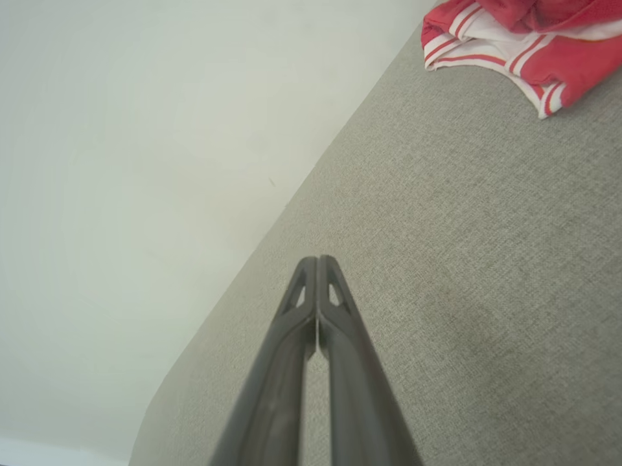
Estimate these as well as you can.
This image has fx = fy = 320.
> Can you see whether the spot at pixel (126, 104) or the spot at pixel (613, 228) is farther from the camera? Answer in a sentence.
Ranking the spot at pixel (126, 104) and the spot at pixel (613, 228) by depth, the farther comes out as the spot at pixel (126, 104).
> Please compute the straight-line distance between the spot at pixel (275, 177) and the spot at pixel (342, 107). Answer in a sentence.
Between the spot at pixel (275, 177) and the spot at pixel (342, 107), the distance is 174 millimeters.
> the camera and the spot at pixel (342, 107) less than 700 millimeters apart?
Yes.
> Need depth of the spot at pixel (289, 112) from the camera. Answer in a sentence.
The spot at pixel (289, 112) has a depth from the camera of 570 millimeters.
